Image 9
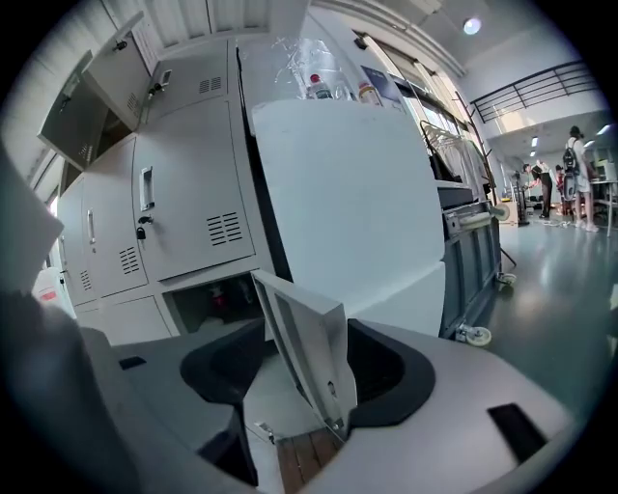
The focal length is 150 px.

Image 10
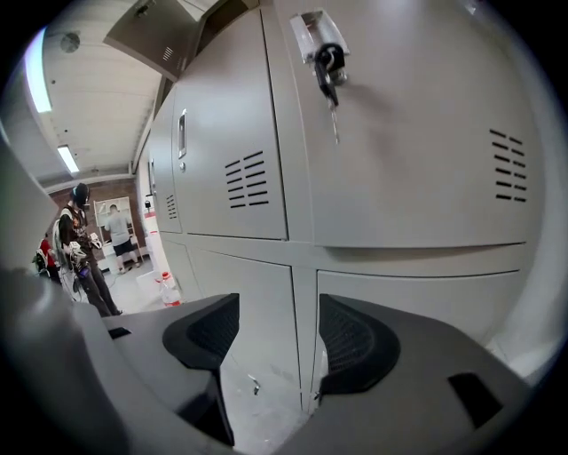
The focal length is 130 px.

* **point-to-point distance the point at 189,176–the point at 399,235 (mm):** 322
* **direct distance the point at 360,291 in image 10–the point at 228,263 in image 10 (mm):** 197
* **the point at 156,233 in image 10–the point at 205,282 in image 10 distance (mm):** 1489
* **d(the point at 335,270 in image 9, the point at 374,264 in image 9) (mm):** 101
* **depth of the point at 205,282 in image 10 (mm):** 289
